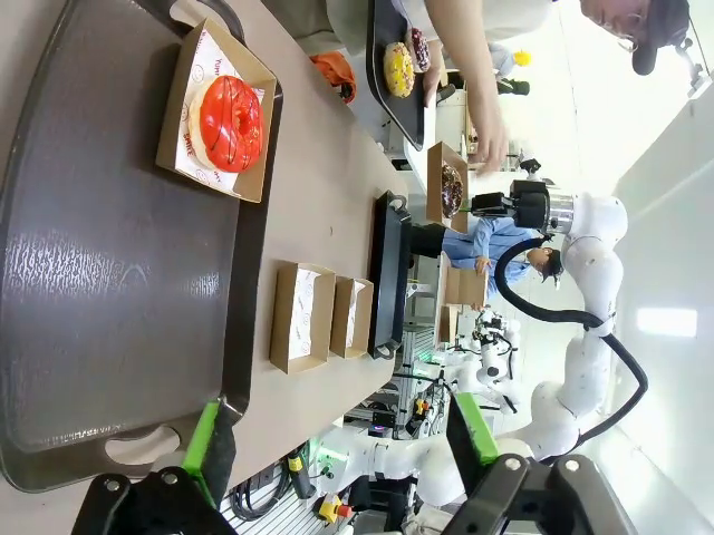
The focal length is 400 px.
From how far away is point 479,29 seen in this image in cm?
53.3

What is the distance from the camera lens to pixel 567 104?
13.598ft

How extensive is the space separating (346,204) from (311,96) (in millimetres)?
229

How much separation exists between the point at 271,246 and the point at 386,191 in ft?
1.83

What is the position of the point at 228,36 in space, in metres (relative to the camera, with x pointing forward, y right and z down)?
(0.327, -0.115, -0.228)

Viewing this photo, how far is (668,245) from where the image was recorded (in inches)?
104.58

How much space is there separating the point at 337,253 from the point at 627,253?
3985 mm

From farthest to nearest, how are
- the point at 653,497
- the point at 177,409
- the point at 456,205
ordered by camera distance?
the point at 653,497 > the point at 456,205 > the point at 177,409

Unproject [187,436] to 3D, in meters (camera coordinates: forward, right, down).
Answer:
(0.345, -0.154, 0.153)

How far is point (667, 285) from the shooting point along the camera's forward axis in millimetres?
2640

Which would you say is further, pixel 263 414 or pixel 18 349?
pixel 263 414

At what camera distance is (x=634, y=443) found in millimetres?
2750

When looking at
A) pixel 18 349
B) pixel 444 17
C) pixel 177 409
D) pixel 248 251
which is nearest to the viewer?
pixel 18 349

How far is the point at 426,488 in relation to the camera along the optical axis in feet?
3.02

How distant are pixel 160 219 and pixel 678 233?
358.2 centimetres

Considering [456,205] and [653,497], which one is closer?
[456,205]

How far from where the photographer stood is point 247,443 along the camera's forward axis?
0.47 m

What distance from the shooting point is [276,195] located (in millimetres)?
514

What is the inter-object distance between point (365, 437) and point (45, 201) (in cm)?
102.6

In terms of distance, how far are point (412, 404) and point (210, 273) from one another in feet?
7.81

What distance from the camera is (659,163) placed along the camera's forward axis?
2.81 m

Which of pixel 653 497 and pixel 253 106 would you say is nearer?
pixel 253 106

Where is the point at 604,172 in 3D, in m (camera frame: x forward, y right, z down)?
(3.895, 2.913, -1.185)
